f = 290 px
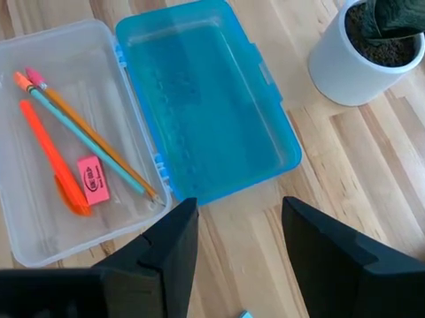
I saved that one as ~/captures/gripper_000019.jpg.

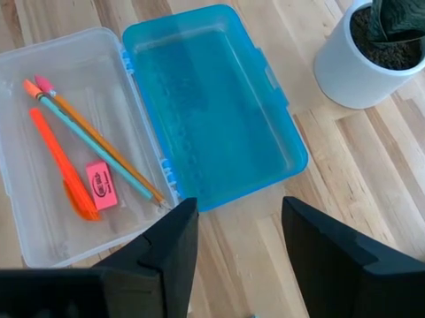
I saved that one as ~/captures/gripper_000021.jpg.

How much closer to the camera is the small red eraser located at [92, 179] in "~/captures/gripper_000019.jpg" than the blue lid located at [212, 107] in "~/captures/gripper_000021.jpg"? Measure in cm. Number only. 4.9
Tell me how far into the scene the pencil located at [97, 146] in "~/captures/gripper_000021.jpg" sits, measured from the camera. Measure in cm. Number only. 28.8
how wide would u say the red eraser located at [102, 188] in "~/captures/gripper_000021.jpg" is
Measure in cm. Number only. 2.0
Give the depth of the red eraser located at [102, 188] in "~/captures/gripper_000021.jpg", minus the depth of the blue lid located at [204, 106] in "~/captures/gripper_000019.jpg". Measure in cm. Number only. -4.3
